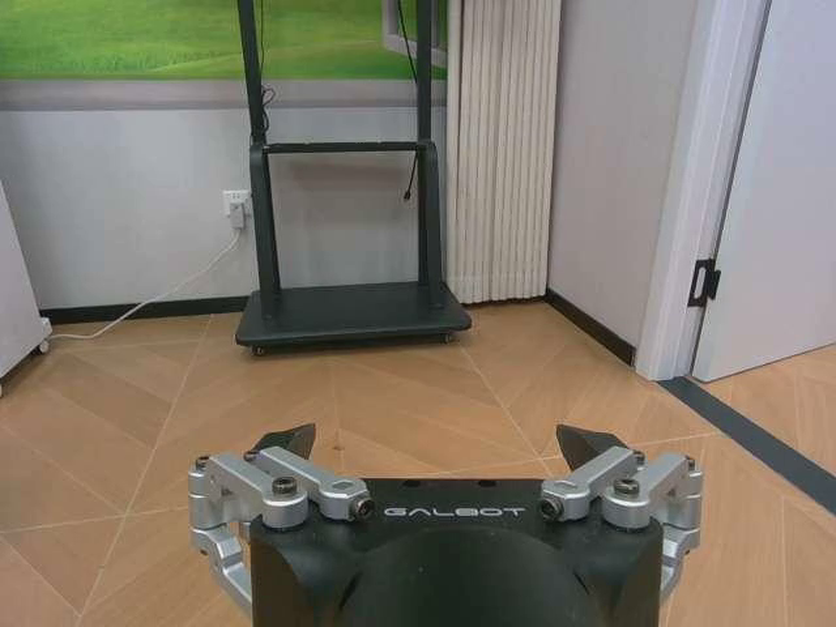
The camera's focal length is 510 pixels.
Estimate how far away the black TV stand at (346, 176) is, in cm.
151.4
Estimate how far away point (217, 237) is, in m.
1.77
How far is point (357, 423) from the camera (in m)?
1.20
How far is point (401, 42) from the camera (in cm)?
166.0
